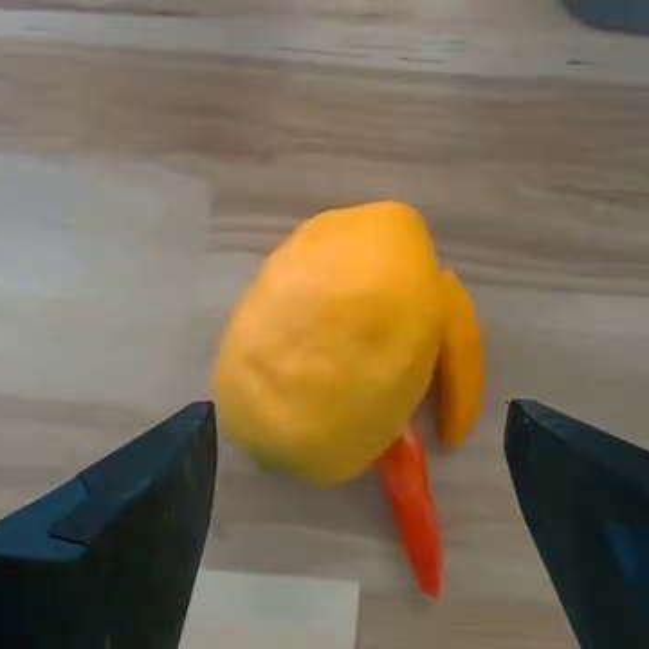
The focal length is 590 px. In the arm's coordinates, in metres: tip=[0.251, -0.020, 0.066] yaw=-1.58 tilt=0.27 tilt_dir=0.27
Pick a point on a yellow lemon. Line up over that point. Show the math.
Yellow lemon: pixel (334, 343)
Spot straight below the gripper: (372, 393)
Offset right in the picture ≈ -0.009 m
Offset up in the picture ≈ 0.012 m
Picture right, in the arm's axes = (cos(yaw), sin(yaw)) = (cos(-1.58), sin(-1.58)) = (-0.009, -1.000)
Picture up, in the arm's axes = (-sin(yaw), cos(yaw)) = (1.000, -0.009)
Move = offset right × picture right + offset up × picture up = -0.009 × (-0.009, -1.000) + 0.012 × (1.000, -0.009) = (0.012, 0.009) m
New position = tip + move = (0.251, -0.020) + (0.012, 0.009) = (0.263, -0.011) m
Length of the move = √(0.012² + 0.009²) = 0.015 m
Lined up before the move (within 0.02 m)? 0.015 < 0.02, so yes
